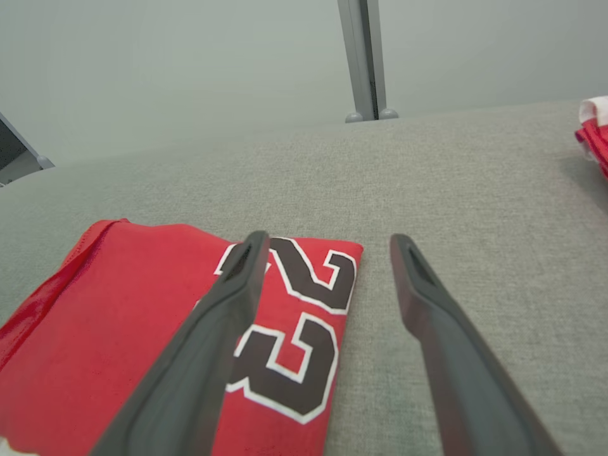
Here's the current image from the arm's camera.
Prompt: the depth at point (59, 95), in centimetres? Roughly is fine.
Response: ~79cm

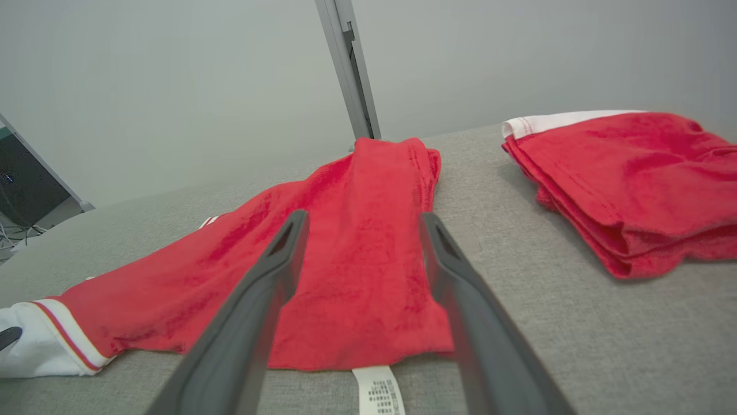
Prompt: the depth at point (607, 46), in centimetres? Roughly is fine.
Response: ~53cm

